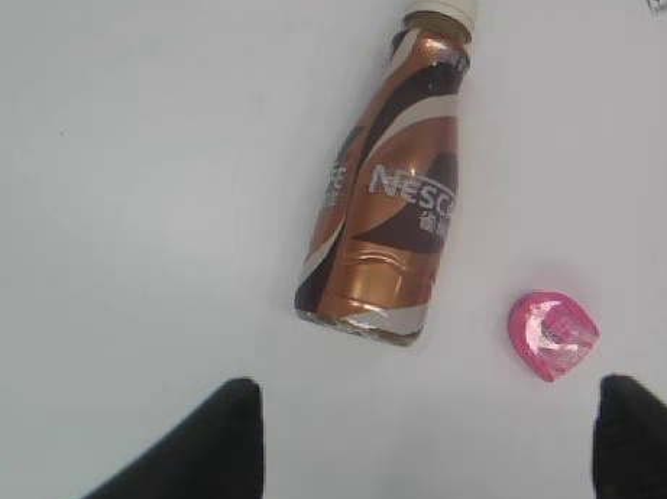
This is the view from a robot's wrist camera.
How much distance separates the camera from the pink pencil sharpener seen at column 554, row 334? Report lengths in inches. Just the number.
13.4
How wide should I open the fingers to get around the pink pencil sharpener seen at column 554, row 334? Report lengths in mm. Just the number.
38
